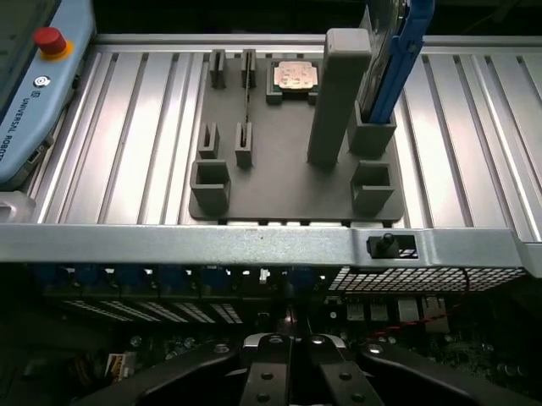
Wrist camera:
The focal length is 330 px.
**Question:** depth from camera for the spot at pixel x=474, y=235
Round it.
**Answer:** Around 0.13 meters.

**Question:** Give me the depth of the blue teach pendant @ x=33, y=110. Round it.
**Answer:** 0.34 meters, roughly.

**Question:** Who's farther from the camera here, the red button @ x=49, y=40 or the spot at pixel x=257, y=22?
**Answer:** The more distant is the spot at pixel x=257, y=22.

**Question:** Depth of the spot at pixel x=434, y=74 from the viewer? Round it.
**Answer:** Close to 0.41 meters.

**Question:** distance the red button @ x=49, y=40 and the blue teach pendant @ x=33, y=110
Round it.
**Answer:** Around 0.09 meters, point to point.

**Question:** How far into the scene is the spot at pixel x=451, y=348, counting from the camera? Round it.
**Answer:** Its depth is about 0.25 meters.

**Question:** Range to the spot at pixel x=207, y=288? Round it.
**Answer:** The depth is 0.17 meters.

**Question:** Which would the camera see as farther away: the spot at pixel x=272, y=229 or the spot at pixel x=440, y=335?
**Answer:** Farther: the spot at pixel x=440, y=335

